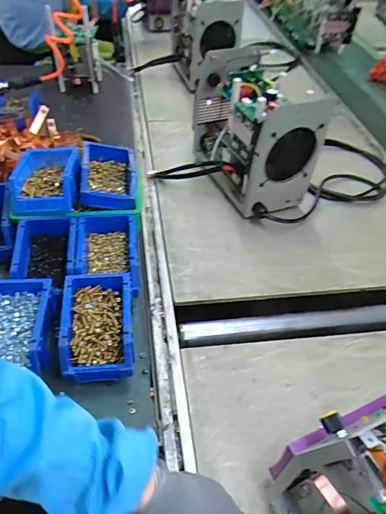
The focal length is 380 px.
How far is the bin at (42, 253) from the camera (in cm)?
66.5
